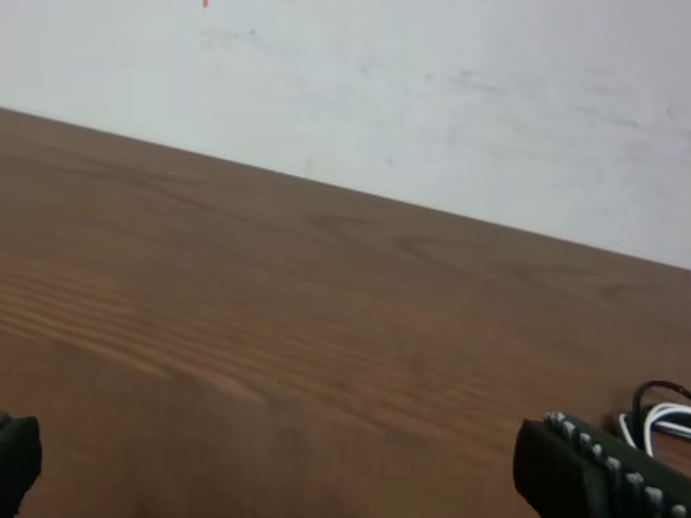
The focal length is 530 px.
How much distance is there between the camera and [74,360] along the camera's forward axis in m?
0.308

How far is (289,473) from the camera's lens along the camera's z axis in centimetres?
28.3

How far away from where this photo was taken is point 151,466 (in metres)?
0.264

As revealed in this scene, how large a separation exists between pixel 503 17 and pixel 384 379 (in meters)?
0.378

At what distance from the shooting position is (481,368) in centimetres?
40.1

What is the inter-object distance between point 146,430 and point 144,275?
14.8 cm

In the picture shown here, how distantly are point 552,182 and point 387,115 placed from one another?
0.642 feet

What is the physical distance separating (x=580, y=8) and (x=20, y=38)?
590mm

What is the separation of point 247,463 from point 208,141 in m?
0.423

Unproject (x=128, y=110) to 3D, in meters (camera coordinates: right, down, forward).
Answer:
(-0.254, -0.174, 0.594)

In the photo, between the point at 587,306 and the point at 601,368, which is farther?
the point at 587,306

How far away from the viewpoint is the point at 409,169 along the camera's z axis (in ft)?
2.002

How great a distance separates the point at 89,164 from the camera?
52.9 centimetres

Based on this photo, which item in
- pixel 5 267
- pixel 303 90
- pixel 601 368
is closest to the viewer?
pixel 5 267

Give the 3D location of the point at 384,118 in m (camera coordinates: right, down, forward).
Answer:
(0.041, -0.152, 0.583)

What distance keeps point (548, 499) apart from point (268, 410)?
0.775 ft

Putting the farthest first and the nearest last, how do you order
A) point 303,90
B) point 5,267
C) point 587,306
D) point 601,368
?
point 303,90, point 587,306, point 601,368, point 5,267

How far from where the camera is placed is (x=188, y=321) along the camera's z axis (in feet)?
1.194

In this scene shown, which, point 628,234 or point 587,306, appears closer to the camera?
point 587,306

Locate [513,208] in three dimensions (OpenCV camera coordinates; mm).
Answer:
(188, -58, 627)

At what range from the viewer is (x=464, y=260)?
1.771ft

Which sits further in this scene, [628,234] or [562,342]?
[628,234]

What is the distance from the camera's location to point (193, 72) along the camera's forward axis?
1.869 ft
